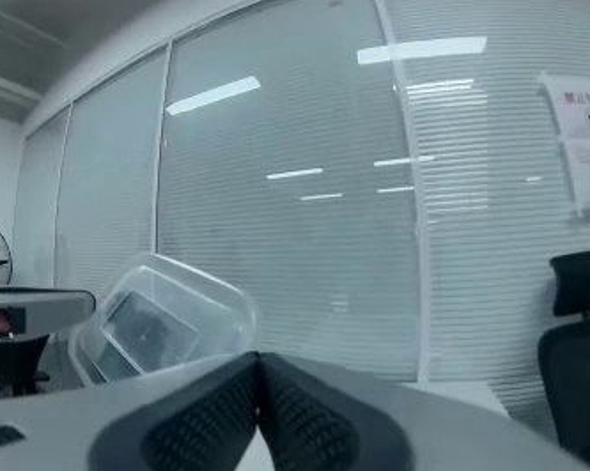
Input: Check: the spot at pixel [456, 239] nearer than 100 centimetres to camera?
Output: Yes
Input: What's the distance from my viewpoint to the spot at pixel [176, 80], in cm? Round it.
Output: 115
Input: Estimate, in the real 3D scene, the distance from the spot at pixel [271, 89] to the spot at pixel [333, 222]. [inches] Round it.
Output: 23
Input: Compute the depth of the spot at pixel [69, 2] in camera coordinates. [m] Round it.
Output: 1.48
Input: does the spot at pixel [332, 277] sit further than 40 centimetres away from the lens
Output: Yes
